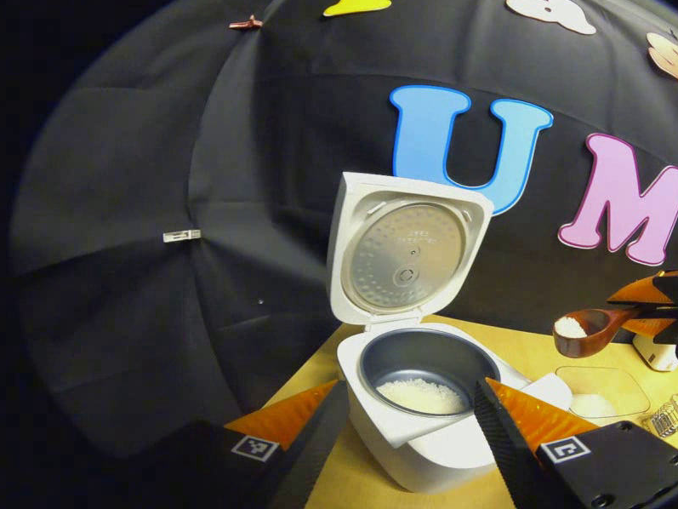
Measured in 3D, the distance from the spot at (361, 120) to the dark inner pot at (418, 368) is fifty-six centimetres.
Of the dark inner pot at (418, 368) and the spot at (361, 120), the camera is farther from the spot at (361, 120).
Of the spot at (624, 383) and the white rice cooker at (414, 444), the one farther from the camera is the spot at (624, 383).
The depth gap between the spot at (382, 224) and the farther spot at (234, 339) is thirty-eight centimetres.
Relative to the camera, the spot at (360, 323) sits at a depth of forty centimetres.
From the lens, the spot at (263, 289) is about seventy-four centimetres away.
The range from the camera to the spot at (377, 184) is twenty-eight centimetres.
